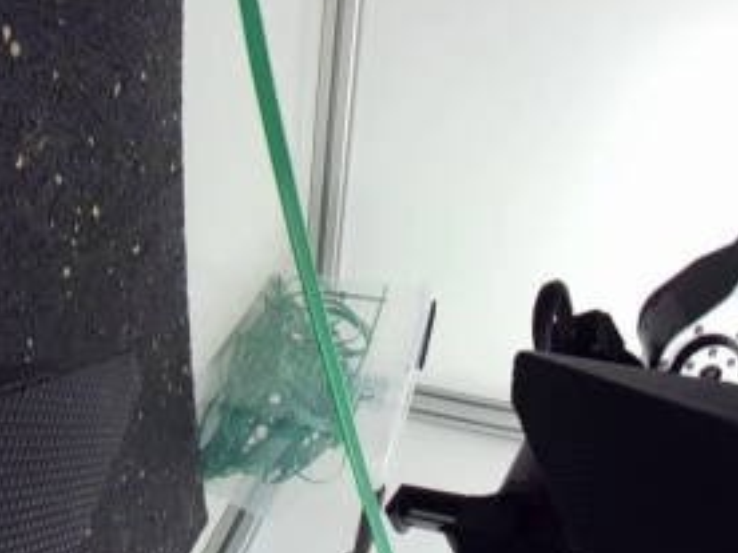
<question>Which is at a greater distance from the camera, the spot at pixel (161, 201) or the spot at pixel (450, 522)?</question>
<answer>the spot at pixel (161, 201)</answer>
<question>camera to the spot at pixel (132, 468) distance pls
A rough figure will do.</question>
<answer>39 cm</answer>
<question>Tell me how far into the scene the spot at pixel (49, 415) sits, measured from the camera. A rough figure will do.</question>
<answer>8 cm</answer>
<question>Checking: how far is the spot at pixel (586, 94) from my camera right now? A rough figure will do.</question>
<answer>66 cm</answer>
<question>I'd like to know the distance between the spot at pixel (450, 522) and the spot at pixel (586, 94). A rough figure will do.</question>
<answer>55 cm</answer>
